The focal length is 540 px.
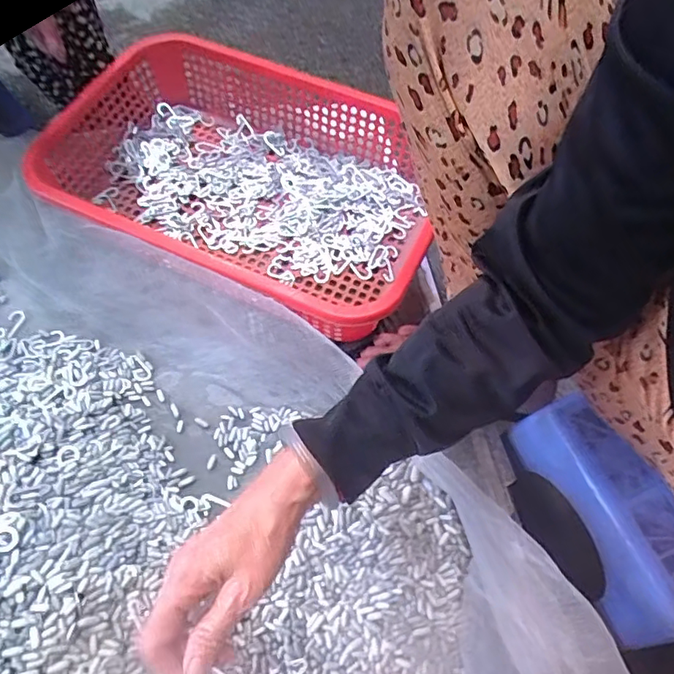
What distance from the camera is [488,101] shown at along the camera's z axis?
0.320 metres

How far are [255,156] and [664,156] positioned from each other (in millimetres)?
584

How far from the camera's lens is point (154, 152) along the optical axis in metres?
0.726

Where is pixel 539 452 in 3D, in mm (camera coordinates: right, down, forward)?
(203, 115, 541)

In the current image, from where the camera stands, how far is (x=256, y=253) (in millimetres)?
675

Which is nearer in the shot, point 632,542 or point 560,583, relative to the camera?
point 560,583

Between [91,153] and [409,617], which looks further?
[91,153]

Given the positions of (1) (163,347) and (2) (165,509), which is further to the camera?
(1) (163,347)

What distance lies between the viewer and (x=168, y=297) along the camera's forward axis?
608 mm

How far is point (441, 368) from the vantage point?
343mm

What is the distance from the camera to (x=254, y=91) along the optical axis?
73.2cm

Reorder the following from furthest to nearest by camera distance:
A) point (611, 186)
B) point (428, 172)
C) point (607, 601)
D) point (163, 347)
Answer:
1. point (163, 347)
2. point (607, 601)
3. point (428, 172)
4. point (611, 186)

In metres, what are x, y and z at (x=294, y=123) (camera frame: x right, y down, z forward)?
(-0.059, -0.293, 0.741)

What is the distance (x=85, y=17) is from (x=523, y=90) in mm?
535

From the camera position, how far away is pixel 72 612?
0.413m

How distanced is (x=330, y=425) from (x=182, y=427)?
0.904 feet

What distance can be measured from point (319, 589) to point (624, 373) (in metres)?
0.311

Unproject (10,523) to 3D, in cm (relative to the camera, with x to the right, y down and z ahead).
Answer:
(-26.0, 14.9, 43.1)

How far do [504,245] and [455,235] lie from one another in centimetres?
8.2

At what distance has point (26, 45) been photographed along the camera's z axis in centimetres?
60.4

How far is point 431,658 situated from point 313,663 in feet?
0.322

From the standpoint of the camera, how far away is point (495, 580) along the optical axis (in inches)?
17.05

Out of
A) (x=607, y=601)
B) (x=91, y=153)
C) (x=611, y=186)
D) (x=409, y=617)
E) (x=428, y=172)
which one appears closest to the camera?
(x=611, y=186)
